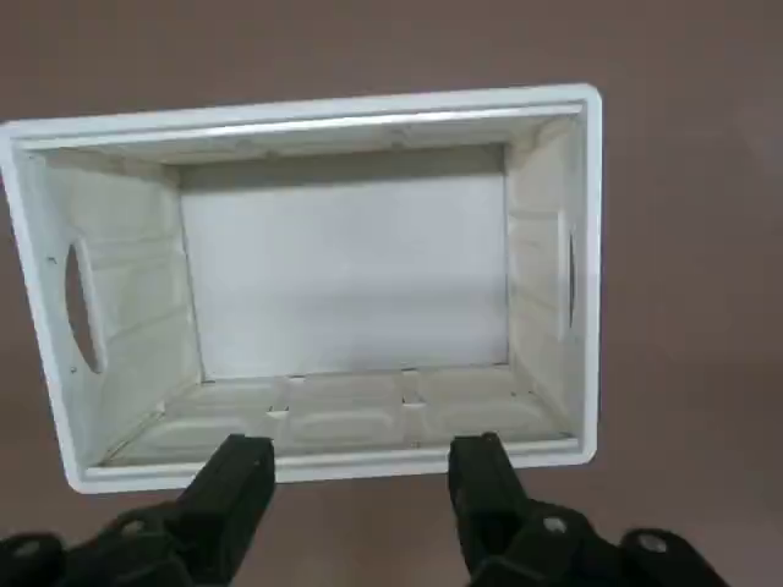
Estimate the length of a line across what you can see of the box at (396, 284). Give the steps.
Real size ≈ 41.6 cm
Edges: (30, 307), (598, 272)
Size in the image = √((598 − 30)² + (307 − 272)²) = 569 px
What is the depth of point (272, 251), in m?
0.531
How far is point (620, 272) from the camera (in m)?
0.562
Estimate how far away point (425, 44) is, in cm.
52.4
